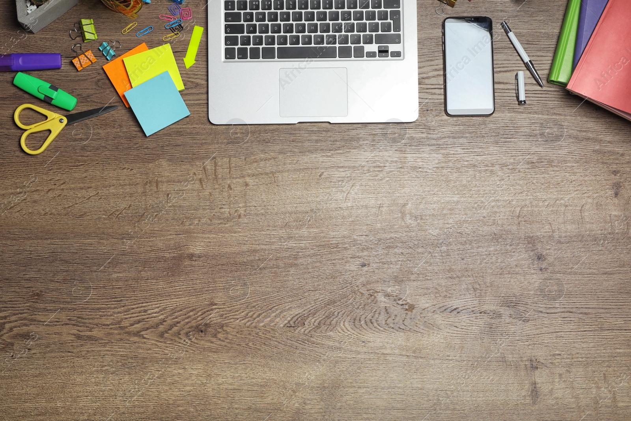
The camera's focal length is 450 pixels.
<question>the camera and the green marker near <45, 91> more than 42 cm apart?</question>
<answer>yes</answer>
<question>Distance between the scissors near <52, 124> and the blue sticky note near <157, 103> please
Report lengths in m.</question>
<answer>Straight line: 0.165 m.</answer>
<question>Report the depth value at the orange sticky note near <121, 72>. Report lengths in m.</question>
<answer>0.710 m or so.</answer>
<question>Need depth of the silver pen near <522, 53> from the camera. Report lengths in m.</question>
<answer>I'd estimate 0.711 m.</answer>
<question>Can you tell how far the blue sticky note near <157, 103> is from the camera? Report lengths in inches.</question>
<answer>Somewhere near 27.7 in.</answer>
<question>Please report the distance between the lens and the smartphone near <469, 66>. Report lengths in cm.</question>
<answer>Roughly 71.0 cm.</answer>
